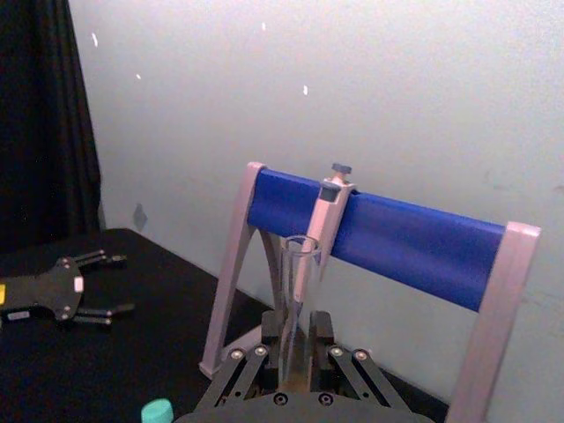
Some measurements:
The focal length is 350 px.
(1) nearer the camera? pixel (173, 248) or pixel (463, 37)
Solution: pixel (463, 37)
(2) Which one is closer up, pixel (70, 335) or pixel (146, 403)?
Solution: pixel (146, 403)
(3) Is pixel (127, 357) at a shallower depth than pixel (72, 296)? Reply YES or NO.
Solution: NO
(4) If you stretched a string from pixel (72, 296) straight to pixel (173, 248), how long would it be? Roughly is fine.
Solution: approx. 403mm
